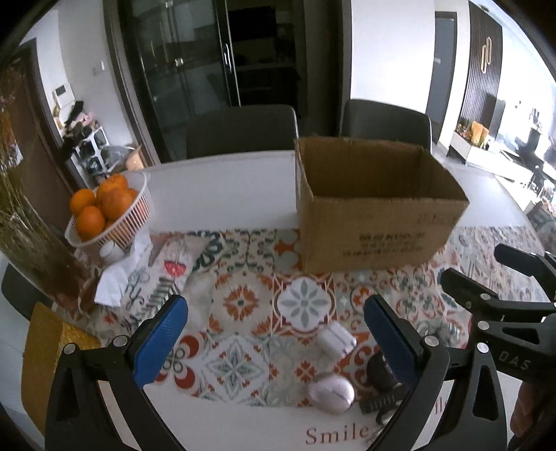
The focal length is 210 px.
- Pick the nearer of the spot at pixel x=371, y=291 and the spot at pixel x=189, y=175. Tell me briefly.
- the spot at pixel x=371, y=291
- Find the distance between the spot at pixel x=194, y=254 and the spot at pixel x=443, y=160. Give it in mm. Tell me briefly.
- Just about 2948 millimetres.
- Find how much deeper the spot at pixel x=217, y=71 is than the spot at pixel x=435, y=266 in this image. Give it in mm. Tell me briefly.
- It's 766 millimetres farther away.
- I'd like the distance from the camera to the spot at pixel x=408, y=306. Give it in mm. Tell me briefly.
- 272 millimetres or so.
- The spot at pixel x=443, y=160 is how far from the camera? Give it in mm. Tell me briefly.
- Estimated at 1950 millimetres.
- Depth to the spot at pixel x=194, y=254, please. Give it in mm. Tell me briefly.
- 338 millimetres.
